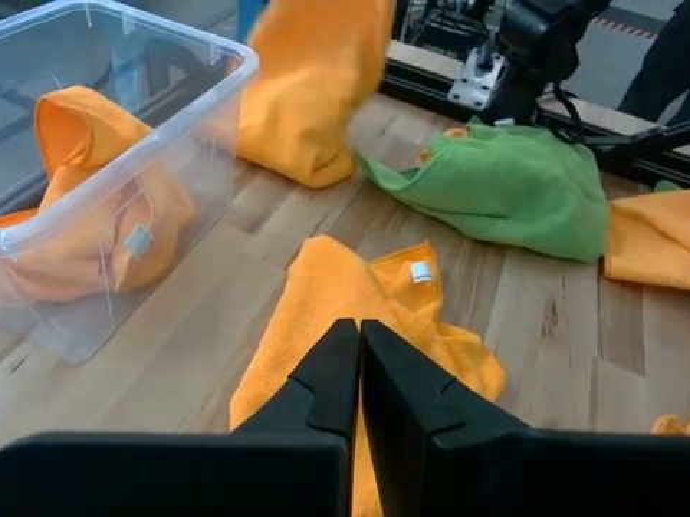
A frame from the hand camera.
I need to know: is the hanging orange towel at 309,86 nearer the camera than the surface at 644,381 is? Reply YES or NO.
NO.

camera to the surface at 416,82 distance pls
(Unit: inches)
Close to 26.7 in.

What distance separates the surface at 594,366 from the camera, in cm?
The depth is 39.5 cm.

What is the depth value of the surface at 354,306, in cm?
It's about 34.3 cm away.

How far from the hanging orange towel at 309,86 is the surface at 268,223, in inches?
Looks like 6.5 in.

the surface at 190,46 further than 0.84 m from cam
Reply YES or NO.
NO.

